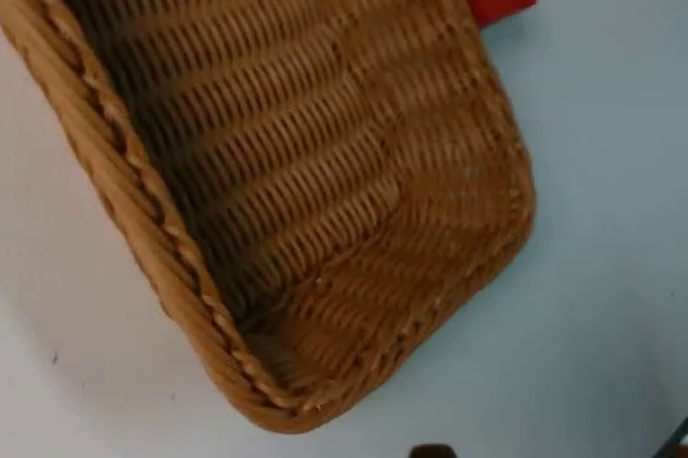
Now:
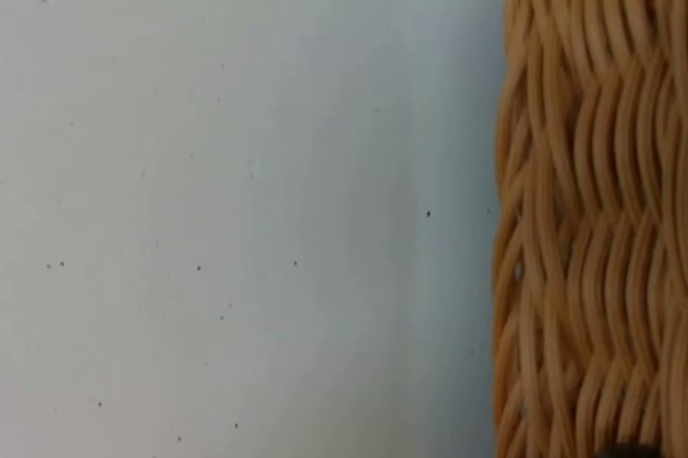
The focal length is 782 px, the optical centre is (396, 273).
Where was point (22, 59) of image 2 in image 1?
out of view
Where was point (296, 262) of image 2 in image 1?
out of view
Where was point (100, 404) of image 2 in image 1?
out of view
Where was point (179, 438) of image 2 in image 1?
out of view
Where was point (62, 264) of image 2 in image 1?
out of view
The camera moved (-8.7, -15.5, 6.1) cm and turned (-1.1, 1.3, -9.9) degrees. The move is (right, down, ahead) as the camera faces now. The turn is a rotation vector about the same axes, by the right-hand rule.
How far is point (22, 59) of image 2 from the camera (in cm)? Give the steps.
Same point in image 1: out of view, so can't triangulate
Depth by eye ≈ 16.2 cm
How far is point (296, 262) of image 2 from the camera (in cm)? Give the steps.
Same point in image 1: out of view, so can't triangulate
Depth by eye ≈ 18.8 cm
